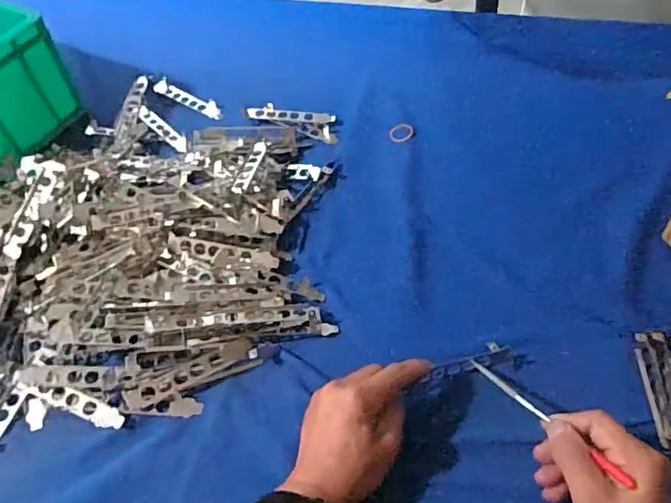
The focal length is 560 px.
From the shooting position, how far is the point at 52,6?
105.5 centimetres

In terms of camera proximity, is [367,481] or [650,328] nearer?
[367,481]

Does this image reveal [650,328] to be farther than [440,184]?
No

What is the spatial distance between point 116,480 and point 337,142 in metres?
0.46

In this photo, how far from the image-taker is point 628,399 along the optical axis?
0.49 metres

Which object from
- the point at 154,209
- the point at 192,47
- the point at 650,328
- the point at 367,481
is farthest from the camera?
the point at 192,47

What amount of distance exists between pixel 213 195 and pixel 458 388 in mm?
345

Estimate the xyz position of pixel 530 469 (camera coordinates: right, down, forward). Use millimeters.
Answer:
(156, 175, 441)

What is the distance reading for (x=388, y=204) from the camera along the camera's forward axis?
65.7 centimetres

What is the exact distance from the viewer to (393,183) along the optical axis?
678 millimetres

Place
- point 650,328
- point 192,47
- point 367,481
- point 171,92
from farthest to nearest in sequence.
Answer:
point 192,47 > point 171,92 > point 650,328 > point 367,481

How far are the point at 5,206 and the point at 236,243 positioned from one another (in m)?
0.27

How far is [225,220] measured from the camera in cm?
62.1

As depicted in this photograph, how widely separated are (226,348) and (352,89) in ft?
1.43

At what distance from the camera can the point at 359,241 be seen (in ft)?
2.06

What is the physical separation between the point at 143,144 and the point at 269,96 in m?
0.19

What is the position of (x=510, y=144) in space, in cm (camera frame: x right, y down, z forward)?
(22.1, -13.5, 69.5)

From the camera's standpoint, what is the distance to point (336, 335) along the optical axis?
55.9 cm

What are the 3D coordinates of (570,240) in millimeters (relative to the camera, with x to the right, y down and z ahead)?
(253, -12, 591)

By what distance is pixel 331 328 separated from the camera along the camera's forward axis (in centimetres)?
56.0

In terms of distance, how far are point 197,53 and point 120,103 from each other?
17.6 cm

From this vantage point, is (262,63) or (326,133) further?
(262,63)

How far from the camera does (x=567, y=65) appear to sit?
0.77 meters
